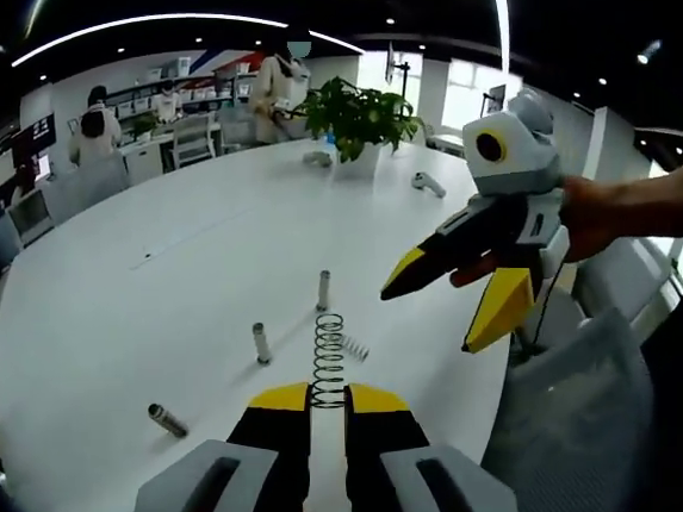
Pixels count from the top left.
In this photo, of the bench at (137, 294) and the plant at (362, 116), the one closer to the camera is the bench.
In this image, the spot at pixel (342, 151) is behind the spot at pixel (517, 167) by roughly 0.570 m.
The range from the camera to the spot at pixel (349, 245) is 0.456 m.
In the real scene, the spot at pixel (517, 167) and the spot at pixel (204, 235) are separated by 0.503 m, point to point.
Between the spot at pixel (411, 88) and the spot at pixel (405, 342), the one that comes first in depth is the spot at pixel (405, 342).
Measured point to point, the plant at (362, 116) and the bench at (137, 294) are 0.701 m apart.
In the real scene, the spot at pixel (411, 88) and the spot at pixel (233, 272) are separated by 5.860 m, point to point.
